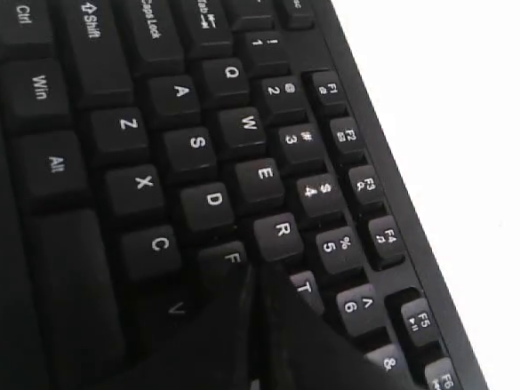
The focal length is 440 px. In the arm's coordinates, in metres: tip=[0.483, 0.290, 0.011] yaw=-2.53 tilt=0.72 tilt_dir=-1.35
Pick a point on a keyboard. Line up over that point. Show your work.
Keyboard: at (161, 144)
Where the gripper would land: (248, 318)
Error right in the picture ≈ -0.028 m
Error up in the picture ≈ 0.052 m
Picture right, in the arm's axes = (cos(yaw), sin(yaw)) = (cos(-2.53), sin(-2.53)) = (-0.819, -0.574)
Picture up, in the arm's axes = (-sin(yaw), cos(yaw)) = (0.574, -0.819)
Move = error right · picture right + error up · picture up = -0.028 · (-0.819, -0.574) + 0.052 · (0.574, -0.819) = (0.053, -0.027) m
New position = tip + move = (0.483, 0.290) + (0.053, -0.027) = (0.536, 0.263) m
Length of the move = √(0.053² + (-0.027)²) = 0.059 m
Lined up before the move (within 0.02 m)? 0.059 ≥ 0.02, so no
